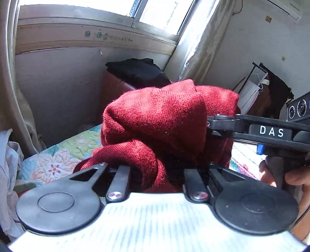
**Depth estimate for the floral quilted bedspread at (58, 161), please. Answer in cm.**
31.6 centimeters

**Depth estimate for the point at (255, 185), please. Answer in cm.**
5.8 centimeters

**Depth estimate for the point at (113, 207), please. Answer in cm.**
5.2 centimeters

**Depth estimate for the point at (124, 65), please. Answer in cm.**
72.1 centimeters

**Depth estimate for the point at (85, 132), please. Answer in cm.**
45.9 centimeters

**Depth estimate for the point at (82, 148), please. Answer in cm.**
39.0 centimeters

